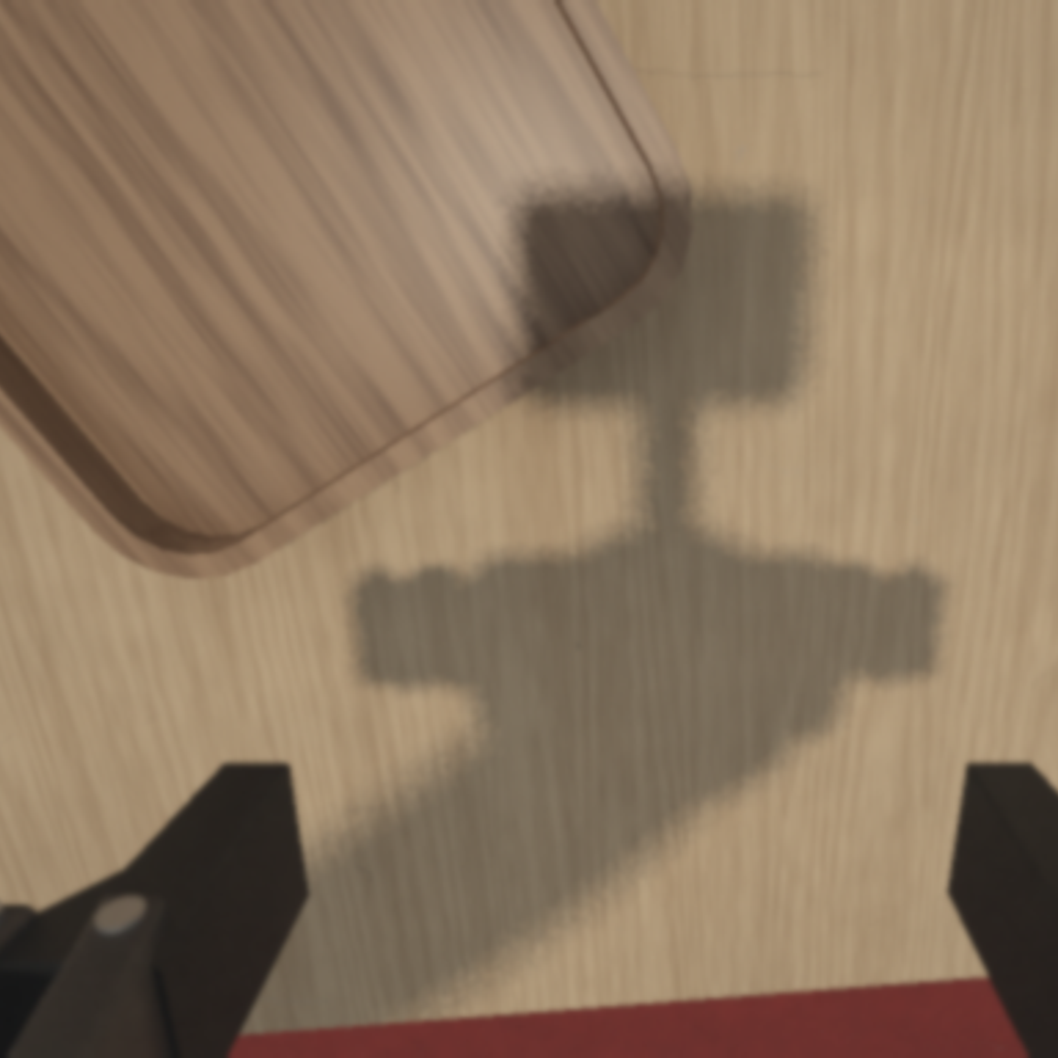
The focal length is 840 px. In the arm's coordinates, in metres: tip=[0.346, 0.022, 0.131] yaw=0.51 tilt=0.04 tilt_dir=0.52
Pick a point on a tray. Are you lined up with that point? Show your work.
Tray: pixel (282, 243)
Spot straight below the gripper: (614, 555)
Gap right in the picture ≈ -0.079 m
Gap up in the picture ≈ 0.082 m
Picture right, in the arm's axes = (cos(yaw), sin(yaw)) = (cos(0.51), sin(0.51)) = (0.873, 0.488)
Picture up, in the arm's axes = (-sin(yaw), cos(yaw)) = (-0.488, 0.873)
Move = gap right × picture right + gap up × picture up = -0.079 × (0.873, 0.488) + 0.082 × (-0.488, 0.873) = (-0.109, 0.033) m
Goal = tip + move = (0.346, 0.022) + (-0.109, 0.033) = (0.237, 0.055) m
Length of the move = √((-0.109)² + 0.033²) = 0.114 m
Lined up (within 0.02 m)? 0.114 ≥ 0.02, so no
